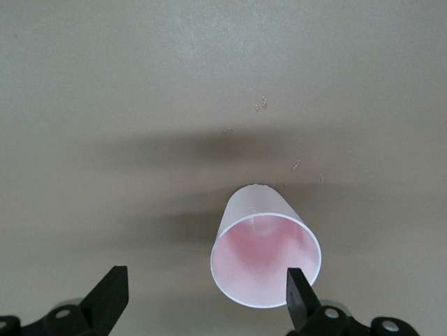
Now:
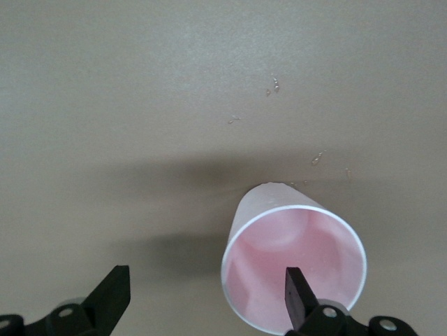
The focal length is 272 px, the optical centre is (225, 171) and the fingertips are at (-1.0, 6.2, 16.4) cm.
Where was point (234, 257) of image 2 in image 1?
[222, 247]
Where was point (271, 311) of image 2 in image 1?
[249, 288]
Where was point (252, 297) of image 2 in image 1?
[234, 277]
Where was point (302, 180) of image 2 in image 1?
[283, 183]
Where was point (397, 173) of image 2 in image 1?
[361, 180]
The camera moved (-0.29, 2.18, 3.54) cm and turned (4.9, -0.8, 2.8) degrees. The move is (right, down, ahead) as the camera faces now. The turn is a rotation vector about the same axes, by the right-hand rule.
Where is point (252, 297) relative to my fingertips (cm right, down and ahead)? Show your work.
In image 1: (234, 277)
Lens distortion: small
Without the rotation = (234, 277) rotated by (-4.9, 0.8, -2.8) degrees = (244, 304)
Parallax in x = 244 - 252 = -8 px, too small to triangulate
Depth ≈ 16.4 cm
Right of the camera = (x - centre x) * depth / focal length = (252 - 225) * 16.4 / 272 = 1.6 cm
Down from the camera = (y - centre y) * depth / focal length = (297 - 171) * 16.4 / 272 = 7.6 cm
From the fingertips = (right, down, depth) - fingertips = (1.6, 7.6, 16.4) - (-1.0, 6.2, 16.4) = (2.6, 1.4, 0.0) cm
Between the fingers? maybe
